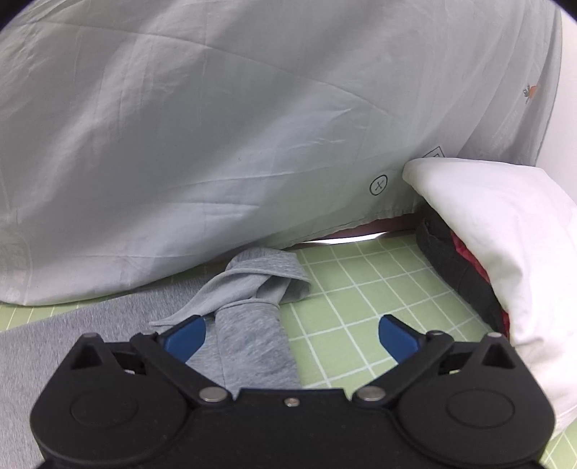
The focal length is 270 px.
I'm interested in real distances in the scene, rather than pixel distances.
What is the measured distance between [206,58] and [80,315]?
0.255 meters

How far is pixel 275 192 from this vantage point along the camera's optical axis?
21.1 centimetres

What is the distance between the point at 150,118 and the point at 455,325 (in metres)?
0.324

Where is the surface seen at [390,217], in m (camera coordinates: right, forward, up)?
(0.128, 0.340, 0.044)

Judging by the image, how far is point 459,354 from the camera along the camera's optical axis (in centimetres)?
7.4

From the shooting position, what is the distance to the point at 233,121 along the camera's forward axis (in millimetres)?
172

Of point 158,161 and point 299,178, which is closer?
point 158,161

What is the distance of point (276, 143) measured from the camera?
188 mm

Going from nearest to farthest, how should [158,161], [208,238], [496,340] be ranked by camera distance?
[496,340] < [158,161] < [208,238]

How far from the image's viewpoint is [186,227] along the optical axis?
21.0 centimetres

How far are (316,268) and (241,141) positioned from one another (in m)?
0.162

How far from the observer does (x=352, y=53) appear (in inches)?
6.24

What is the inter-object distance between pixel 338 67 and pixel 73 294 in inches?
12.66

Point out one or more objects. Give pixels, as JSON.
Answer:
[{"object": "twisted pant leg", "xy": [252, 339]}]

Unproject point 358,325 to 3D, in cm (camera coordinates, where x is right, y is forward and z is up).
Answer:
(5.9, 23.3, -6.7)

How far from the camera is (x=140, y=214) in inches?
7.77

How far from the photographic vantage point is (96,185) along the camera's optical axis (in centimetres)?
16.8

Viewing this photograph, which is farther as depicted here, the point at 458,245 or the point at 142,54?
the point at 458,245
